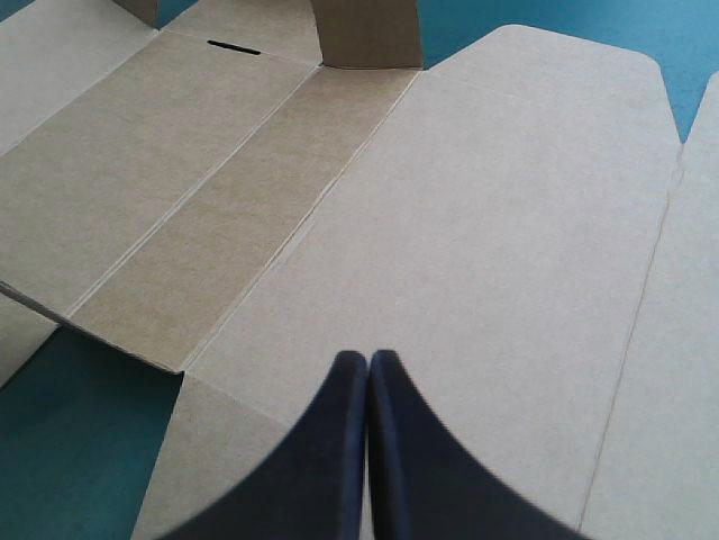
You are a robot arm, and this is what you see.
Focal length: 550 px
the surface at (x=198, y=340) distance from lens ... 296mm
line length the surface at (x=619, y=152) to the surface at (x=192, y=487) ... 314mm
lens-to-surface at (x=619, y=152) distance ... 360mm
